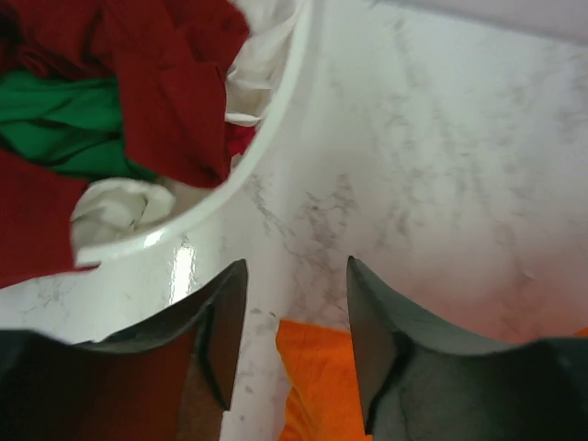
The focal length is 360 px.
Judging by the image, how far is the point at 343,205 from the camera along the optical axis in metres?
0.452

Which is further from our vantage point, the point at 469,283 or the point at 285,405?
the point at 469,283

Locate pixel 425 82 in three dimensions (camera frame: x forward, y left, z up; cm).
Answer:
(47.5, -16.8, 18.6)

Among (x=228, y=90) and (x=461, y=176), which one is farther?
(x=461, y=176)

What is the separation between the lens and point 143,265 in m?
0.413

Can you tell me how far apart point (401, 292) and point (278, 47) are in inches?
12.68

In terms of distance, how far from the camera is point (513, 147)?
49.1 cm

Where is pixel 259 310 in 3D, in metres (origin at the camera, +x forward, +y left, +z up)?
(0.431, 0.047, -0.106)

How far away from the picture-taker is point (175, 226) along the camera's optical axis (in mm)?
265

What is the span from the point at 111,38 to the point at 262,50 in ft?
0.370

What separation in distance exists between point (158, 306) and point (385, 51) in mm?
426

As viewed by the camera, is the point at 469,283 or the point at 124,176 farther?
the point at 469,283

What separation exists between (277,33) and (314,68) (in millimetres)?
172

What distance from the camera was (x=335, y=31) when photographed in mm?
459

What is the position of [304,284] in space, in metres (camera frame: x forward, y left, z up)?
(0.441, -0.007, -0.076)

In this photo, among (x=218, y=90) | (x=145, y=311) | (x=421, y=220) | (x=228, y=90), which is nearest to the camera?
(x=218, y=90)

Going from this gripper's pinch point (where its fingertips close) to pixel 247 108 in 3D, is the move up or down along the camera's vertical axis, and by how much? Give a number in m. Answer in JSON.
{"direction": "up", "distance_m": 0.110}

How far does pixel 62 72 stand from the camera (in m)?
0.279

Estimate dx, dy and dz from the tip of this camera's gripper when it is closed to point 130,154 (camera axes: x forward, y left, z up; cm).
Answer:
(10.7, 11.9, 6.7)

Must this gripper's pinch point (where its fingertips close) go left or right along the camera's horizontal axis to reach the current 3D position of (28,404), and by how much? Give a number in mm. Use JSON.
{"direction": "left", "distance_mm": 24}

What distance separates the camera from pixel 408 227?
0.464m

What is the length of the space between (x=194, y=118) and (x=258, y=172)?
6.69 inches

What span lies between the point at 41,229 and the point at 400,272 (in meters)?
0.378

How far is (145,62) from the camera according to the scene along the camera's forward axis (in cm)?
25.9

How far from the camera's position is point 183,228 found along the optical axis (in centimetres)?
26.8

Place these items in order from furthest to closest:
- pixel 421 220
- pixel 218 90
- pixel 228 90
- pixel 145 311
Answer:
pixel 421 220, pixel 145 311, pixel 228 90, pixel 218 90

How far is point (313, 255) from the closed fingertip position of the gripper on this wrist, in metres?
0.296
